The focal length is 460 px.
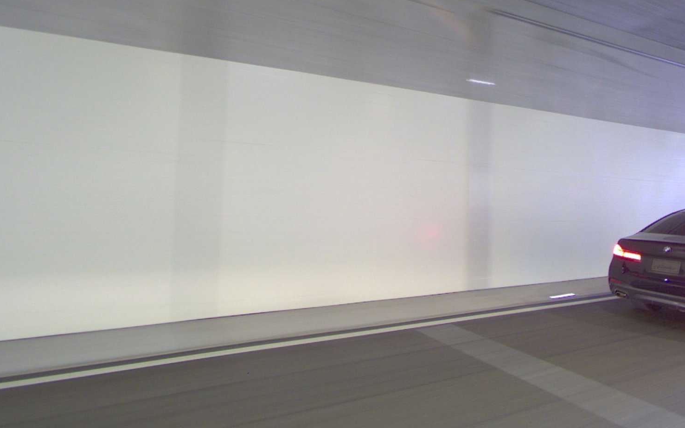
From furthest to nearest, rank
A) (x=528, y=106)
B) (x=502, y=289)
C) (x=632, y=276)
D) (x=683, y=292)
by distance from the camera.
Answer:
(x=528, y=106) → (x=502, y=289) → (x=632, y=276) → (x=683, y=292)

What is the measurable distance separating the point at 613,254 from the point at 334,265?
342 centimetres

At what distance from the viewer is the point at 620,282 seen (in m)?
4.92

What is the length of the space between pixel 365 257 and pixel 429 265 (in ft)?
3.77

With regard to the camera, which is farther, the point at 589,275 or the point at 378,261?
the point at 378,261

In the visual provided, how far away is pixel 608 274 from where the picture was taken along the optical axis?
5025mm

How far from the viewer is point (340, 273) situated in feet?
20.8

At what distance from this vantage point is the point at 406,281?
6.84m

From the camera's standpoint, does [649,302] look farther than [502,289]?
No

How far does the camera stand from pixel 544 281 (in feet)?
26.8

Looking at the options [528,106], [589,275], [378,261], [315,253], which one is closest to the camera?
[589,275]

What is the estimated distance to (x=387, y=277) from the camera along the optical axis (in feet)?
22.1

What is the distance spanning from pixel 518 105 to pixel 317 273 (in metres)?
4.60

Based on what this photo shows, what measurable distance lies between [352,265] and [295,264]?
0.84 m

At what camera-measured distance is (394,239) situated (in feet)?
22.0

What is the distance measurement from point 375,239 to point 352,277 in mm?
629

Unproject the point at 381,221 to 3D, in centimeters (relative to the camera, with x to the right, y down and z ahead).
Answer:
(59, 10, 661)

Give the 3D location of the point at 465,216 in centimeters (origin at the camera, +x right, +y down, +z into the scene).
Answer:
(200, 4, 731)

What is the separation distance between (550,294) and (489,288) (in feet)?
3.07

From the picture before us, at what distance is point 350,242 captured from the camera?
6.39 m

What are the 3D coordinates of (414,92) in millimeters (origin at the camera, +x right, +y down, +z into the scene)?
(1097, -1771, 6792)

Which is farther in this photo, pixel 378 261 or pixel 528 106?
pixel 528 106

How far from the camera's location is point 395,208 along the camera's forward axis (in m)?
6.72
